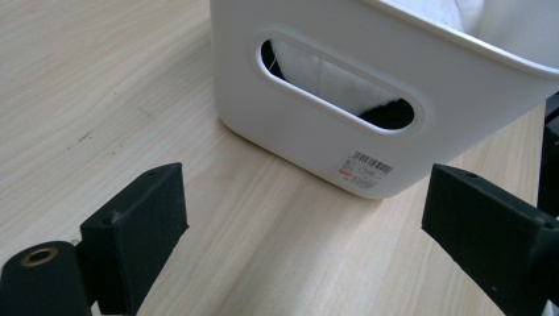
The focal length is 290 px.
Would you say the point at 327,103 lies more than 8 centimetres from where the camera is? yes
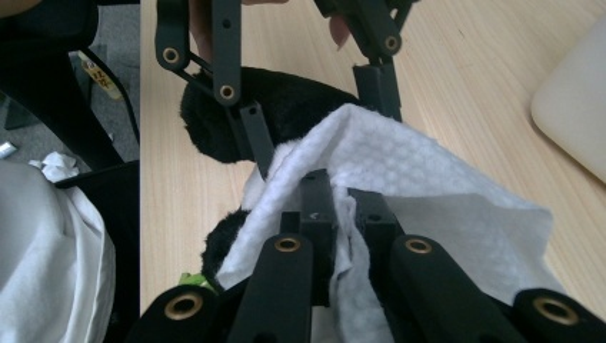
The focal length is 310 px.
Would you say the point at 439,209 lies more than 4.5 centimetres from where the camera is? yes
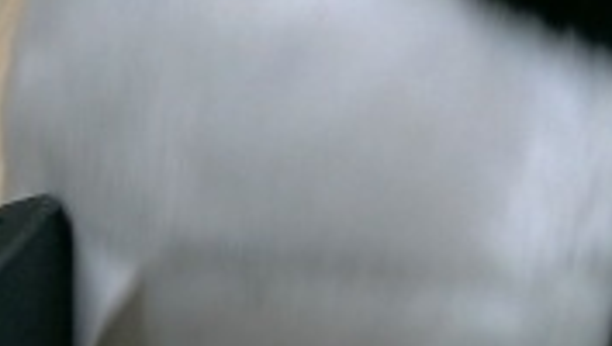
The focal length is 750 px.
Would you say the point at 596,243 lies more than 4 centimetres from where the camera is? yes
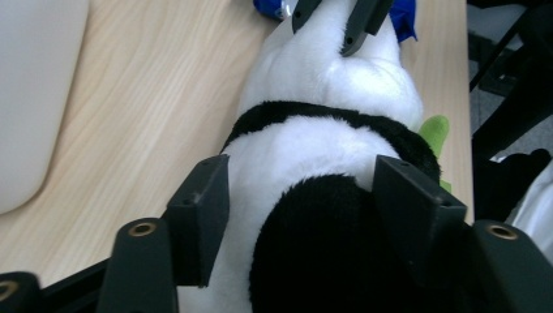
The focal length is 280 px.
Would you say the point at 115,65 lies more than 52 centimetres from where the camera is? no
